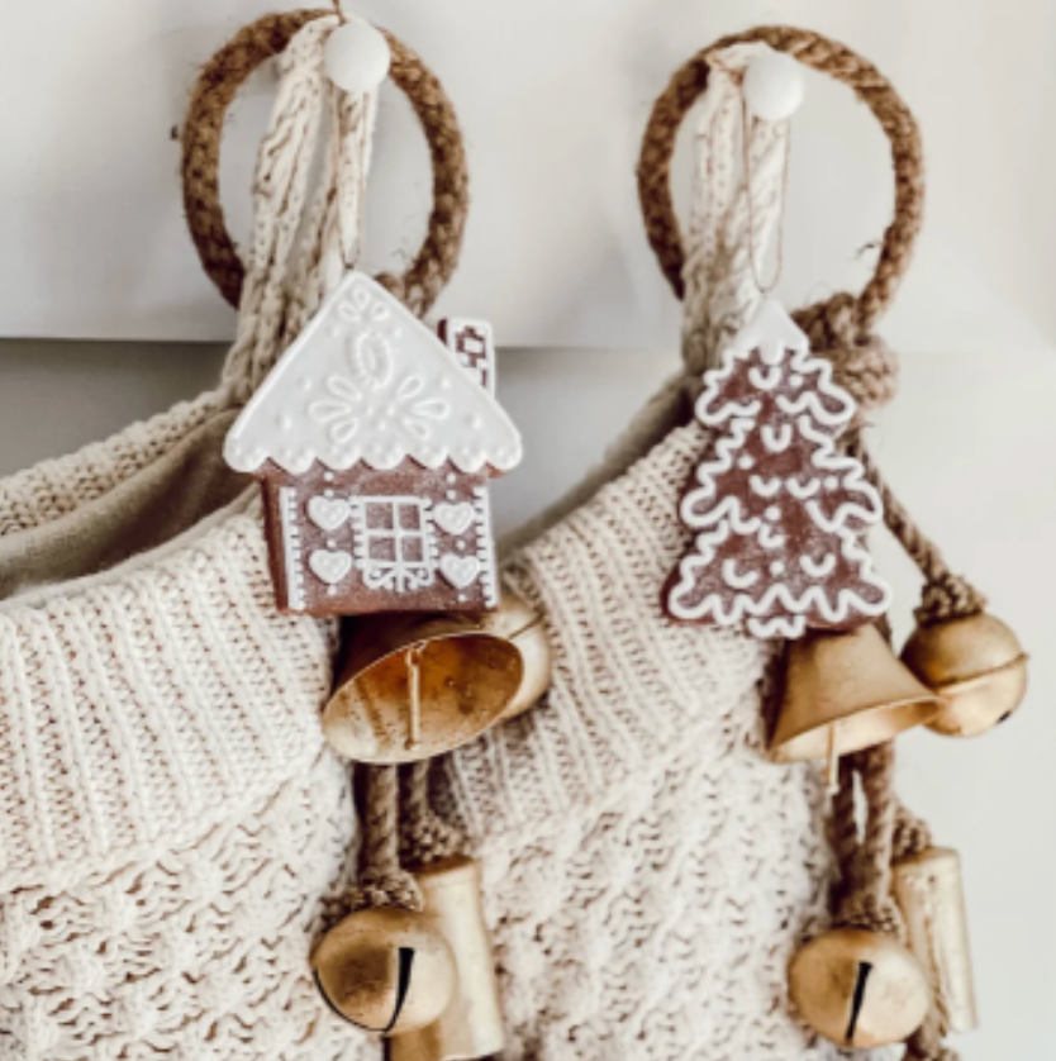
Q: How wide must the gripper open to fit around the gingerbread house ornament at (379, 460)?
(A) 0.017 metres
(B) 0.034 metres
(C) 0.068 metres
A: C
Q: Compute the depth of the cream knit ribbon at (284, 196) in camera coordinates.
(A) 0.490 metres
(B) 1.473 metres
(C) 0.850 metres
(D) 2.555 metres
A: A
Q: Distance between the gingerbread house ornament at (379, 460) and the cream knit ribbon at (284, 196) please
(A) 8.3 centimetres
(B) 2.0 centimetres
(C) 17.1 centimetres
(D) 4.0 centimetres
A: A
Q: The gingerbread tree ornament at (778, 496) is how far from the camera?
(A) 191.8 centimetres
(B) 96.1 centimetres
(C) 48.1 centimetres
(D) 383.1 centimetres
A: C
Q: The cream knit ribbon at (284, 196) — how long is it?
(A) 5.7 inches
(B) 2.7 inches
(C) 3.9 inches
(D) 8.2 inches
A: C
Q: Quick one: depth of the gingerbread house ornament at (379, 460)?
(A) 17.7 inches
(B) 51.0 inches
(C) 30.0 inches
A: A
